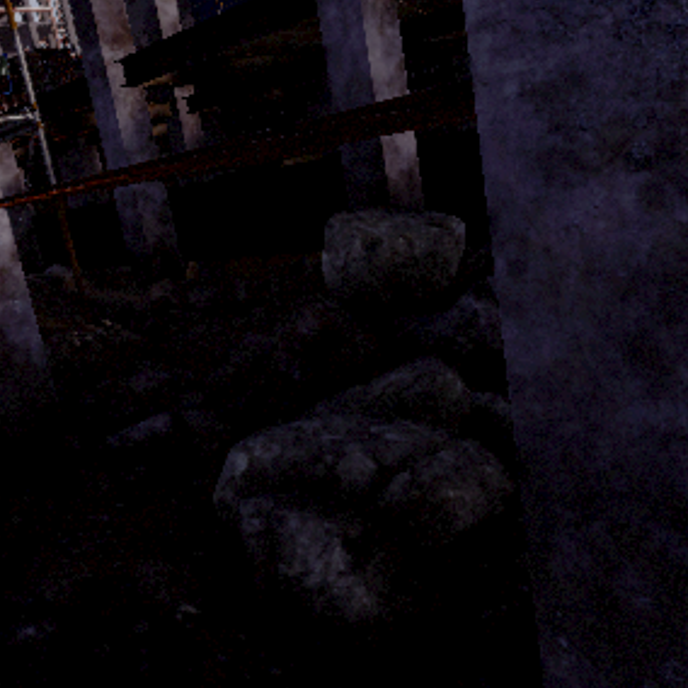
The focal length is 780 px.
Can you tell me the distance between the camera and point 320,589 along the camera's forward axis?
3.73 meters

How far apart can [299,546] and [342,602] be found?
0.33 m

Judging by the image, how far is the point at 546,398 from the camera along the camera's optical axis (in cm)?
229

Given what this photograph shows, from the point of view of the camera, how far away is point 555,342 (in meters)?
2.22

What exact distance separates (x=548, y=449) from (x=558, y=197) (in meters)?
0.73

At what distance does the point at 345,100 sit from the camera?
881 centimetres

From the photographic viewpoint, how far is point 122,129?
11819 mm

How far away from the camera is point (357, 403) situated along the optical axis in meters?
5.11

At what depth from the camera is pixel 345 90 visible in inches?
345

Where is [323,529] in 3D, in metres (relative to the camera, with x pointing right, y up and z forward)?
(-0.11, -0.91, 3.78)

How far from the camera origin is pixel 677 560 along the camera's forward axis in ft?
7.12

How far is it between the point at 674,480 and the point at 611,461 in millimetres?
165

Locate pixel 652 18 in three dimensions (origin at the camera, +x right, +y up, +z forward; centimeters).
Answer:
(68, 72, 184)

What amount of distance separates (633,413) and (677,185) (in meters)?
0.60

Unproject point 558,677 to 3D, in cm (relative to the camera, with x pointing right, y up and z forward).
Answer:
(68, -108, 256)

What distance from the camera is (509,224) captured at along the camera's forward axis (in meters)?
2.21

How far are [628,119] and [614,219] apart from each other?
0.77ft
